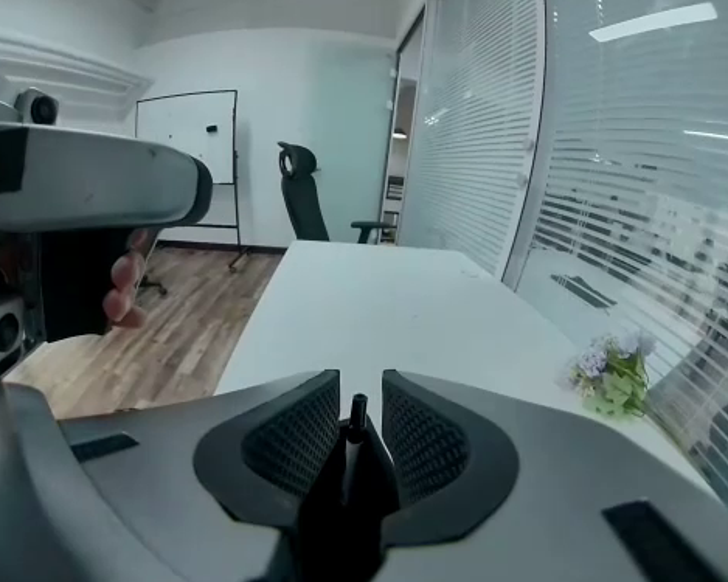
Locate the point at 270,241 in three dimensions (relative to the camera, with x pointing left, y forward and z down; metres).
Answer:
(1.092, 2.575, -0.558)

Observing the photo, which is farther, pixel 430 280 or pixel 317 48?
pixel 317 48

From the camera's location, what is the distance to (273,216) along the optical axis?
2424 millimetres

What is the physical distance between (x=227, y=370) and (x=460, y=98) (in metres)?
1.181

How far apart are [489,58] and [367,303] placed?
3.096 feet

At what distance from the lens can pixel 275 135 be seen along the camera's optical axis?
1.961m

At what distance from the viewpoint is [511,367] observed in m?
0.318

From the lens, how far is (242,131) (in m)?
1.899

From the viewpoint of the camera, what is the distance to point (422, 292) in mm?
509

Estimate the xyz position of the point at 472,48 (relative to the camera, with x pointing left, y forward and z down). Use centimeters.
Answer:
(-45.0, 58.7, -96.6)

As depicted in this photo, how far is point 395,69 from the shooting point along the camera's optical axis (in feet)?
5.493

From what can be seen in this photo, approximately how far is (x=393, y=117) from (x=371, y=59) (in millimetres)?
644

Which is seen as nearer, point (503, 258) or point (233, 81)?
point (503, 258)

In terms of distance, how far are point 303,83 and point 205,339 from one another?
2406 mm

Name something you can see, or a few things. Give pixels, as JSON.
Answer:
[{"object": "slim black marker", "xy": [353, 447]}]

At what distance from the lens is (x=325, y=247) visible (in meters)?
0.693

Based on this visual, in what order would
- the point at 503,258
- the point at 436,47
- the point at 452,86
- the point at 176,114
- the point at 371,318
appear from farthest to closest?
the point at 176,114
the point at 436,47
the point at 452,86
the point at 503,258
the point at 371,318

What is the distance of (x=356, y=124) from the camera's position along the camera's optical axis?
196.0 centimetres
